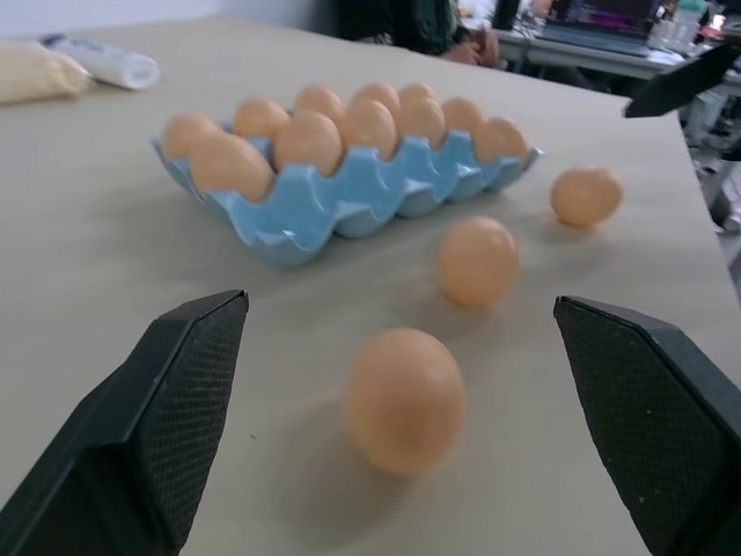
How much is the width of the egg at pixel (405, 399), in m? 0.037 m
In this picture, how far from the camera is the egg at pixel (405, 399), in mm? 133 mm
